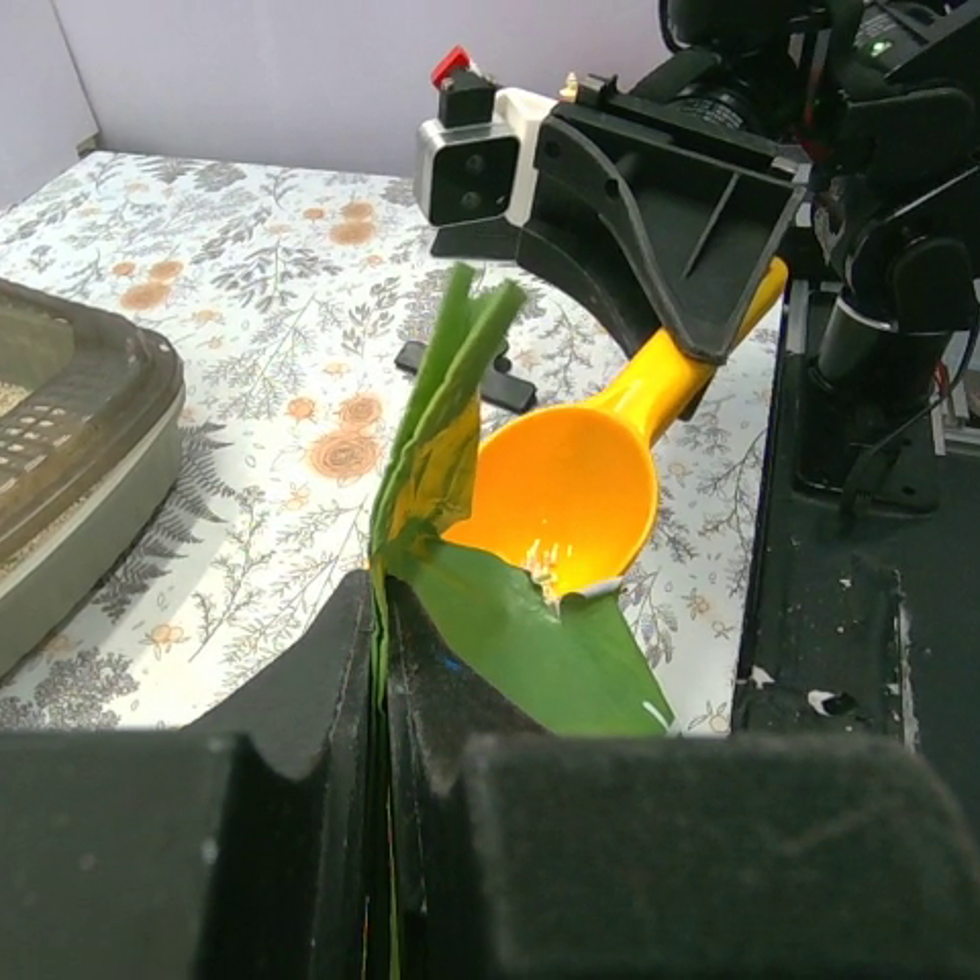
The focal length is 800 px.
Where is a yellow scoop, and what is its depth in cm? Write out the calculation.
Position in the image: (564, 495)
Edges: (522, 418), (658, 484)
Size in pixels = sqrt((658 - 522)^2 + (484 - 418)^2) = 151 px
Physical size: about 4.7 cm
Distance = focal length * physical size / size in pixels = 800 * 4.7 / 151 = 24.9 cm
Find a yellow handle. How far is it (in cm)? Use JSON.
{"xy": [660, 378], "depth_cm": 25.9}
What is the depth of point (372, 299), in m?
0.608
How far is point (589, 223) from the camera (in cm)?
33.6
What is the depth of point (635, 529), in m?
0.239
